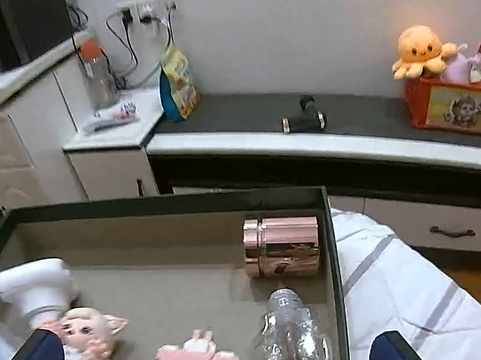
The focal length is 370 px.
Would the centre of the photo get closer to the big-headed doll if the big-headed doll were nudged slightly rightward?
[A] no
[B] yes
B
To lose sight of the big-headed doll as quickly as possible by panning, which way should the camera go, left or right?
[A] left
[B] right
B
Poking the dark tray at (342, 359) so it moves away from the image's vertical centre line: right or left side?
[A] right
[B] left
B
